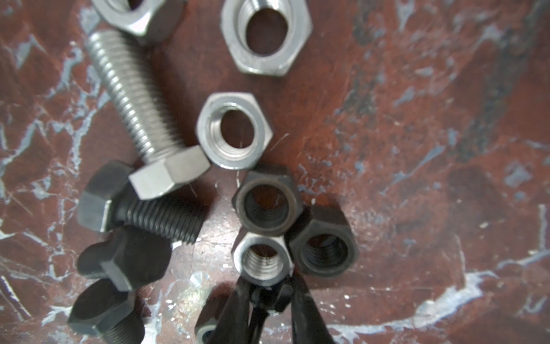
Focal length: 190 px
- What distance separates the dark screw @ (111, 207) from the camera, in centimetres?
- 6.7 centimetres.
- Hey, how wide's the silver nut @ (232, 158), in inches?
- 0.9 inches.
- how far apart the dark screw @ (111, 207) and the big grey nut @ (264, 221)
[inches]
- 2.1 inches.
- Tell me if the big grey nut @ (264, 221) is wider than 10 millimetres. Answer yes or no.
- Yes.
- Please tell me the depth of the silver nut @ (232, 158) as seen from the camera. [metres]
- 0.067 metres.
